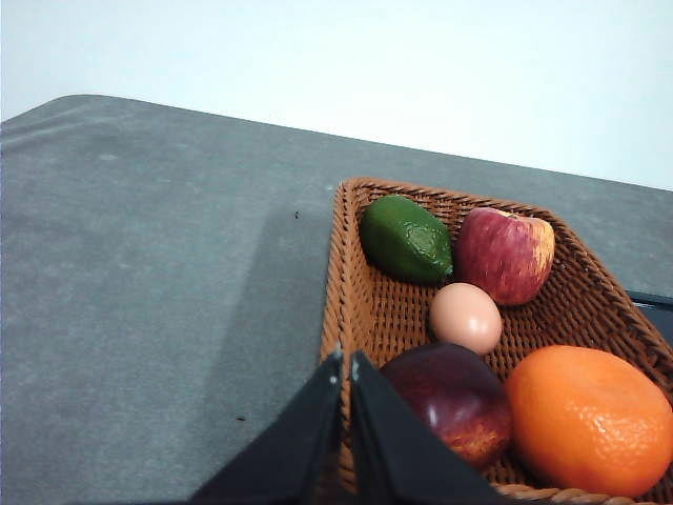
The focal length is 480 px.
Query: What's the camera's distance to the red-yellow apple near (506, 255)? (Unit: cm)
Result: Around 33.7cm.
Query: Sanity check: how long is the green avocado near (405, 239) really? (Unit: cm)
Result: Around 8.4cm.
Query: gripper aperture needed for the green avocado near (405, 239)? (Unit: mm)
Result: Around 59mm.
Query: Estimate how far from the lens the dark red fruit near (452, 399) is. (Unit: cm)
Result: Around 20.4cm.
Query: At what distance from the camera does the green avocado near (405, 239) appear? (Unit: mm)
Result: Around 357mm.
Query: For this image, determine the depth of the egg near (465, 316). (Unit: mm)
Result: Around 294mm.
